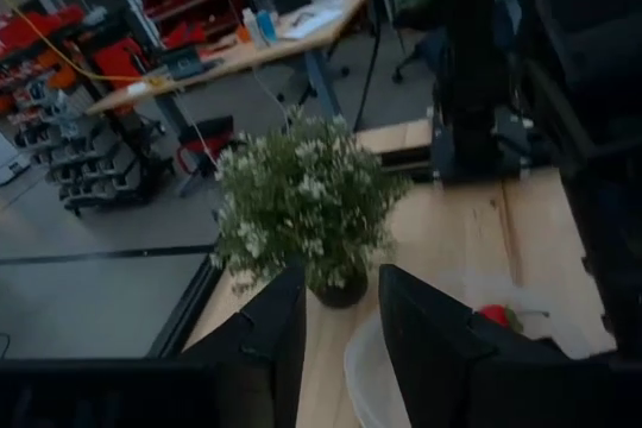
### Is the bushy green potted plant less than 30 centimetres away from the gripper tips or not? Answer yes or no.
Yes.

